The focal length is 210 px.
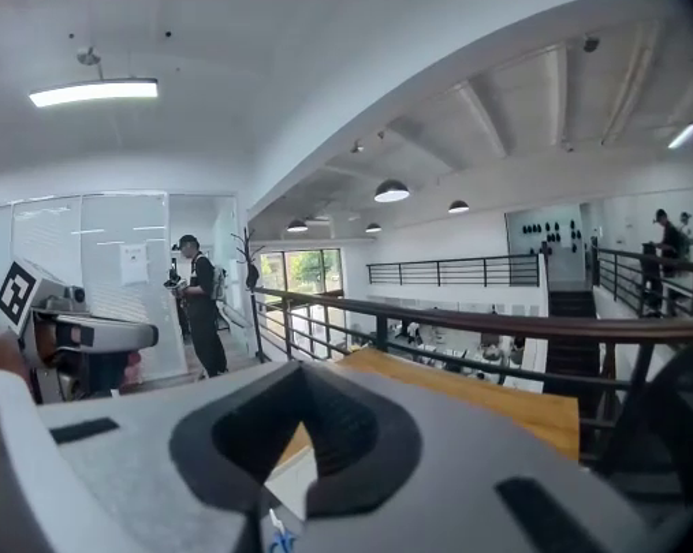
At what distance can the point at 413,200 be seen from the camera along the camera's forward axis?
6982 mm

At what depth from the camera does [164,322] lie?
76.63 inches

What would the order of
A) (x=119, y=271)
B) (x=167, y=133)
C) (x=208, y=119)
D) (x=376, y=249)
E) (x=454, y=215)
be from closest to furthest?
(x=119, y=271), (x=167, y=133), (x=208, y=119), (x=454, y=215), (x=376, y=249)

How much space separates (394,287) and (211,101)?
7.992 m

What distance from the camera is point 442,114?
3342 mm

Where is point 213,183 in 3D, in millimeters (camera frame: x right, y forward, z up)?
(-1793, 2275, 1288)

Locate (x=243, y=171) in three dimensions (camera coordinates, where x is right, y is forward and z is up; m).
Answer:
(-1.484, 2.561, 1.576)

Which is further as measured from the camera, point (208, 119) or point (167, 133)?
point (208, 119)

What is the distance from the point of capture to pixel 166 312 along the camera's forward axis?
6.432 ft

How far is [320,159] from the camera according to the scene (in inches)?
63.97

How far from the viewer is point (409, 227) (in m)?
7.678

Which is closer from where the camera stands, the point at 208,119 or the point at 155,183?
the point at 155,183

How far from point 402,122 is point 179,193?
4.199 m

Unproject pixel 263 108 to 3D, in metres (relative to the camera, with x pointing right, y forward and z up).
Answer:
(-1.033, 2.090, 2.275)

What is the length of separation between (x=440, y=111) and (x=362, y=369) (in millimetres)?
4672

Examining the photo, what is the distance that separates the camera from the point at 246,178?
2600mm

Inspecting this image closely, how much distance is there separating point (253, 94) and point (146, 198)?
198.0cm

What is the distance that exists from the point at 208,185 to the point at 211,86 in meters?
1.322

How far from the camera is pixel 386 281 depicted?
873.8 cm

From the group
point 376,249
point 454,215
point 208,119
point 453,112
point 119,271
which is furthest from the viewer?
point 376,249

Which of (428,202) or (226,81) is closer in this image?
(226,81)

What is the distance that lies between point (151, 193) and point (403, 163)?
5682 millimetres

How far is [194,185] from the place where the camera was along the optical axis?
209.0 centimetres
